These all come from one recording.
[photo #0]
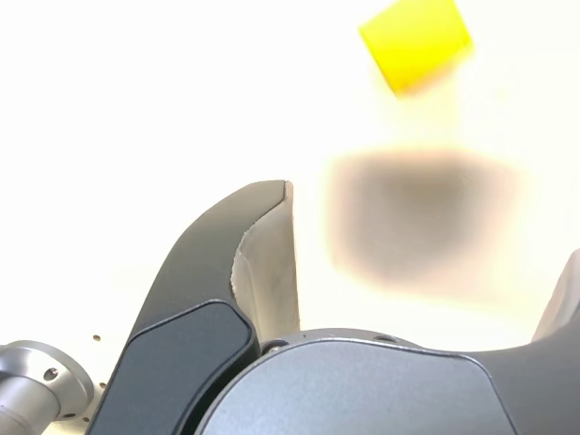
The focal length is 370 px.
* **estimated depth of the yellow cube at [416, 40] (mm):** 168
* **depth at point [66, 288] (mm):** 323
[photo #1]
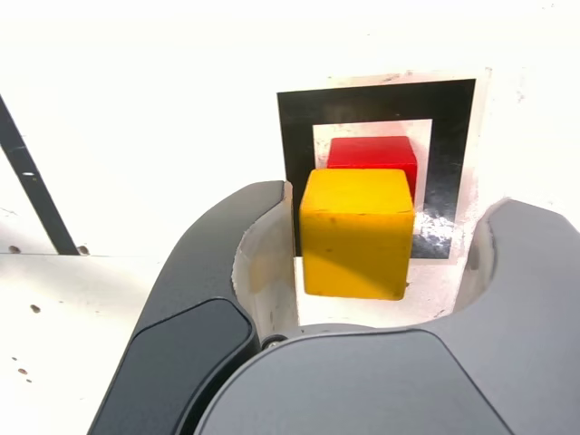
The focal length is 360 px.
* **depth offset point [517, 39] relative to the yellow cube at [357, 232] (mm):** 31
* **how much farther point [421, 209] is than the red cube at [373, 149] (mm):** 35
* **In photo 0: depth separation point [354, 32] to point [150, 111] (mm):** 37
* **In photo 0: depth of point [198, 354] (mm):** 64
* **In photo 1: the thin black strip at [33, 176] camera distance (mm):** 242
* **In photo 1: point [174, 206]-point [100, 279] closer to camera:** point [174, 206]
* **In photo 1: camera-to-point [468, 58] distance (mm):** 165
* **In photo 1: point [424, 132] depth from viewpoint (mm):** 185
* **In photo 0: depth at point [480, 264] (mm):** 256
